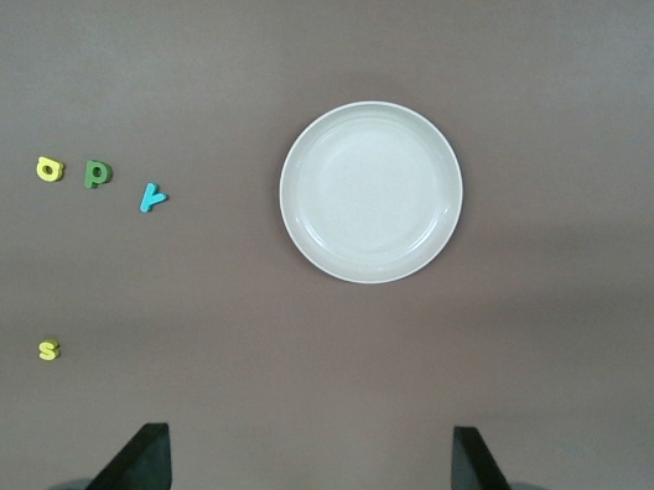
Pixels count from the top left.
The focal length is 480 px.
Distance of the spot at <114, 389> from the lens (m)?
about 0.627 m

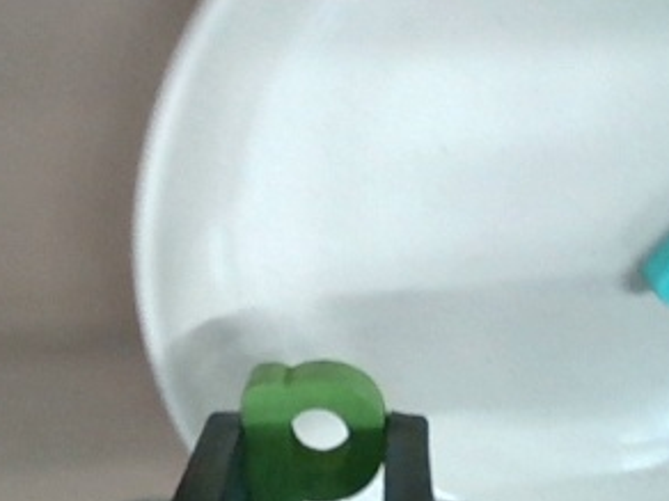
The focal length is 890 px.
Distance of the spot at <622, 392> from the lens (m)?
about 0.203 m

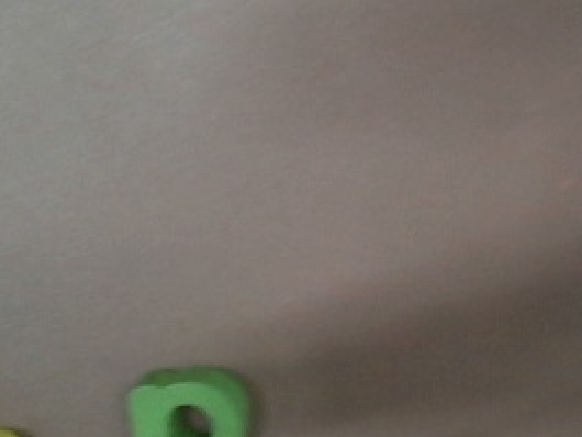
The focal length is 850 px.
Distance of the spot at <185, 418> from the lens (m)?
about 0.205 m

